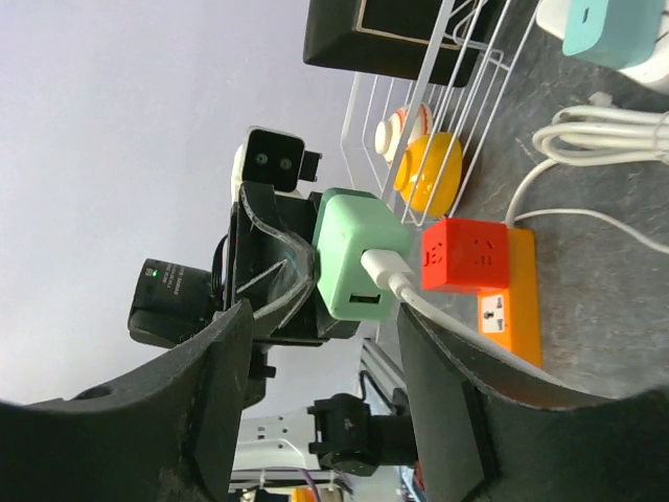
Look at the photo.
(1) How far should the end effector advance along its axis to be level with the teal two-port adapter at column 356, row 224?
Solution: About 0.7 inches
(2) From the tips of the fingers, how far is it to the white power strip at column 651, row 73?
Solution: About 9.9 inches
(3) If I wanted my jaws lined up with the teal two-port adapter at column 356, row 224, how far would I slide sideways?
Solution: Right: 0.4 inches
